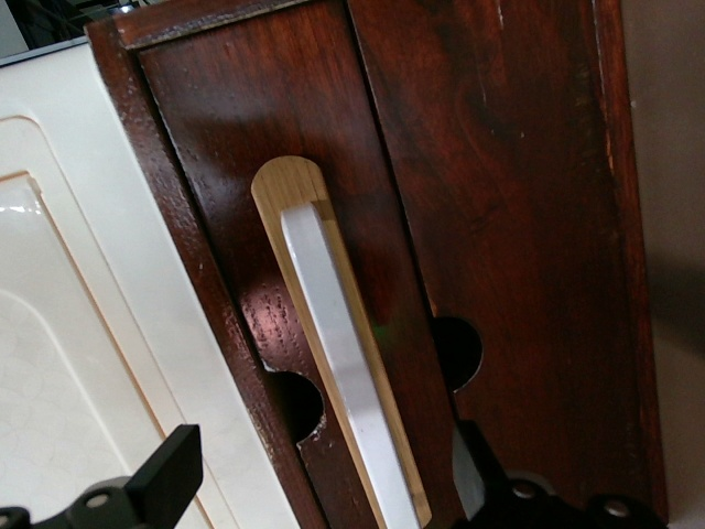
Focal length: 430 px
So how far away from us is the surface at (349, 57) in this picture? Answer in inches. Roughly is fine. 7
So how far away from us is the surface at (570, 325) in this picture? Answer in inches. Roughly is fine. 8
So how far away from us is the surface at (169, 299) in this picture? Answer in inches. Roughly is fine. 7
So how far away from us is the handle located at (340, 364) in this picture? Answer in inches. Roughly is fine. 7
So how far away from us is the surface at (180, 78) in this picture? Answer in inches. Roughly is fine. 6
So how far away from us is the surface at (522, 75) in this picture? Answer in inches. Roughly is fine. 7
